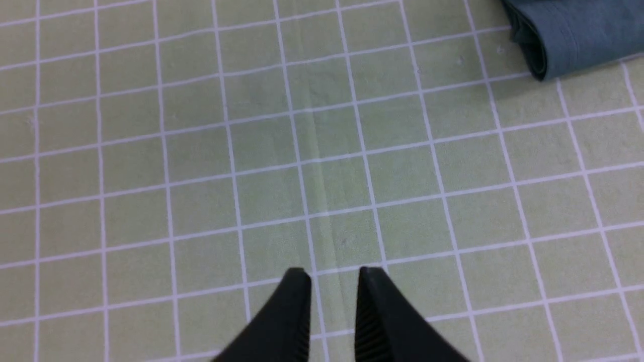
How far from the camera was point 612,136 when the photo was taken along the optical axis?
1.039ft

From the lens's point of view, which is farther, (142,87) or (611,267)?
(142,87)

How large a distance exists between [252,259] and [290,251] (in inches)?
1.03

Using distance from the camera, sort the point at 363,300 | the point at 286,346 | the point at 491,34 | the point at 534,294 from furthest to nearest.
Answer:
the point at 491,34
the point at 534,294
the point at 363,300
the point at 286,346

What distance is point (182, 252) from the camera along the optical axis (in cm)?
31.7

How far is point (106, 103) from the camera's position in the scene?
349mm

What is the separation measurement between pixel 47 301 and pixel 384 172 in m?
0.25

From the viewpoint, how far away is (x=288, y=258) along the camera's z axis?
311 mm

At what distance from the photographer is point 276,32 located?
35.4 cm

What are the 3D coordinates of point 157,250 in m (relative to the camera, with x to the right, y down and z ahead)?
(-0.117, 0.044, 0.319)

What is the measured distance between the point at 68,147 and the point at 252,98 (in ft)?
0.47

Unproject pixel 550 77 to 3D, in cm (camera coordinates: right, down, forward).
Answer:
(15.7, -7.6, 31.6)

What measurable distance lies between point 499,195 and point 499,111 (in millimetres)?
62

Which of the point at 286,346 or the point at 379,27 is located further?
the point at 379,27

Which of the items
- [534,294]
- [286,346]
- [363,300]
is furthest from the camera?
[534,294]

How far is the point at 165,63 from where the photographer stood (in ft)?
1.16

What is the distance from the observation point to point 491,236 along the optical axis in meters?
0.30

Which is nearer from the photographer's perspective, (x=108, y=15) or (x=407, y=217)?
(x=407, y=217)

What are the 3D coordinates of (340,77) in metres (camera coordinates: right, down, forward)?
(0.012, -0.082, 0.341)

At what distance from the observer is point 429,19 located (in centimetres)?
34.8

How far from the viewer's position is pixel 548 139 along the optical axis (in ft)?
1.05

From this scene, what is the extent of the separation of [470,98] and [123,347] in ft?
0.97
